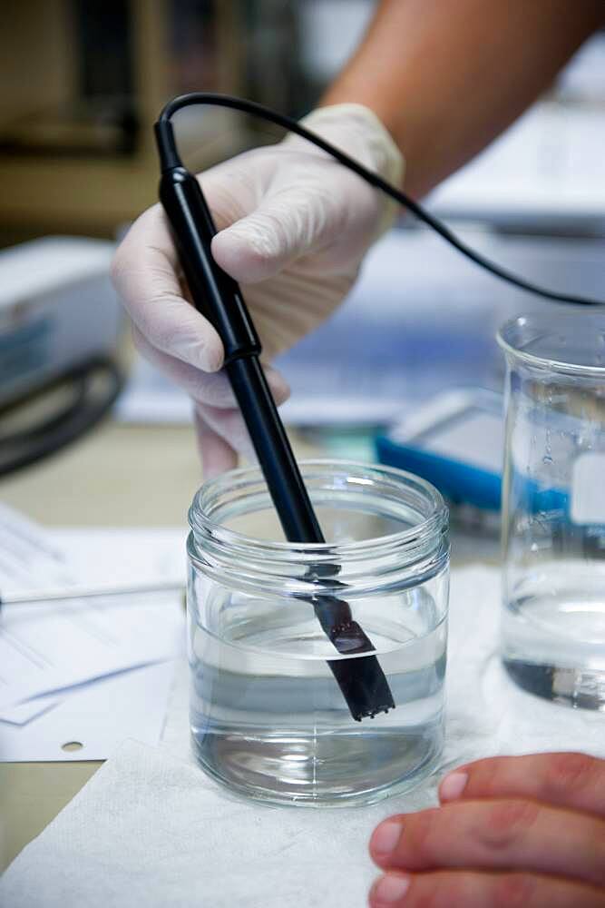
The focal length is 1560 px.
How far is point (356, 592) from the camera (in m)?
0.425
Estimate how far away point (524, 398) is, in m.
0.475
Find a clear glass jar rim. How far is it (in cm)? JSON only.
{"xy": [319, 547], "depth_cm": 41.6}
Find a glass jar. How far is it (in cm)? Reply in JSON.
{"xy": [288, 646], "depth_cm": 43.8}
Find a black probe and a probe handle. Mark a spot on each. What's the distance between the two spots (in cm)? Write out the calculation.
Black probe: pixel (265, 420), depth ≈ 46.1 cm
Probe handle: pixel (205, 267), depth ≈ 47.7 cm
Gap across the image ≈ 5.1 cm
Depth gap = 47.7 - 46.1 = 1.6 cm
Total distance = √(gap across the image² + depth gap²) = √(5.1² + 1.6²) = 5.3 cm
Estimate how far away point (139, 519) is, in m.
0.626
